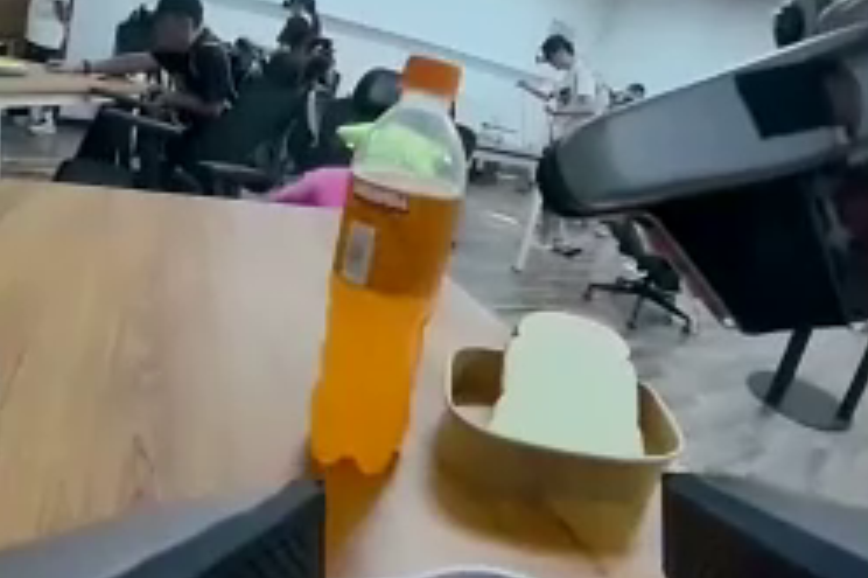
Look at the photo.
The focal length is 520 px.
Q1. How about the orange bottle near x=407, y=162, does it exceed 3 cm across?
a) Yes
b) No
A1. a

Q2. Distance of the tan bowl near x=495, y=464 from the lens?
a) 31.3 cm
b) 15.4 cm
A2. a

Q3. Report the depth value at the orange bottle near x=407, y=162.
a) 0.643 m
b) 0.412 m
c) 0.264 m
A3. c

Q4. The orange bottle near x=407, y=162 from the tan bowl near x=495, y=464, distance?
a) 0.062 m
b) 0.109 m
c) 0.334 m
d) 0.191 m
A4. d

